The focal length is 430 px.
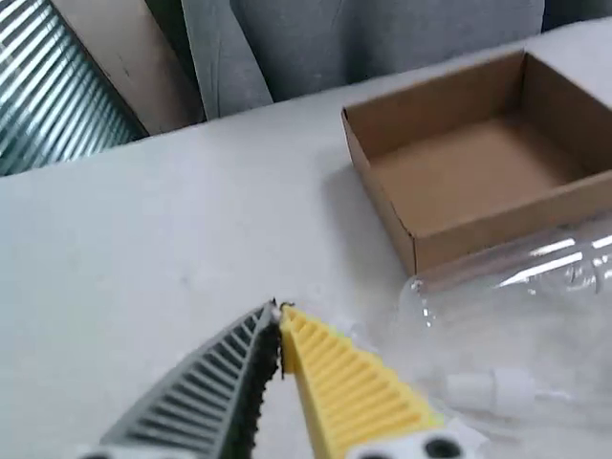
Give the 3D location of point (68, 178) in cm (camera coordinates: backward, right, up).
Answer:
(-40.6, -21.3, 4.4)

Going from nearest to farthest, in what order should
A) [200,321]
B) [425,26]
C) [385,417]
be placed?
[385,417]
[200,321]
[425,26]

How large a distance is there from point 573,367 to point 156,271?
0.869ft

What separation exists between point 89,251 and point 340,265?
20.0 cm

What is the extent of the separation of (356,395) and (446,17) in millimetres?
420

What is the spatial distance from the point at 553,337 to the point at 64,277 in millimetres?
327

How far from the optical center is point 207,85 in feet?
1.489

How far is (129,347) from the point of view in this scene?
0.932 ft

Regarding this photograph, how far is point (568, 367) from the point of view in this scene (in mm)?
216

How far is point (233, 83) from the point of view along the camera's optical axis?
44.5cm

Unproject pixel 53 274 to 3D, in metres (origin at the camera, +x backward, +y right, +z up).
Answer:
(-0.334, -0.187, -0.037)

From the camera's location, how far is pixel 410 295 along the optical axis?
0.262 metres

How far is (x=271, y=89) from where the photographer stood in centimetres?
47.8

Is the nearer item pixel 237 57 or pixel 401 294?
pixel 401 294

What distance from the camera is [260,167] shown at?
1.251 feet

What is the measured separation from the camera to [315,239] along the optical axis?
315 millimetres

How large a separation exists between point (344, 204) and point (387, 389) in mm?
243

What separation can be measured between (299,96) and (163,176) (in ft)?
0.572

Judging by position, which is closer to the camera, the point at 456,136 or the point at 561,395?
the point at 561,395

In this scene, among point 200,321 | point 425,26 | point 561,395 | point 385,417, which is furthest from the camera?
point 425,26

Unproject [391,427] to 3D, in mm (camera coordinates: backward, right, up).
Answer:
(-84, 18, -39)

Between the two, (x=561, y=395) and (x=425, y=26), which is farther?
(x=425, y=26)

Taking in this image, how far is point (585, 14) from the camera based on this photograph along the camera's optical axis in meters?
0.431
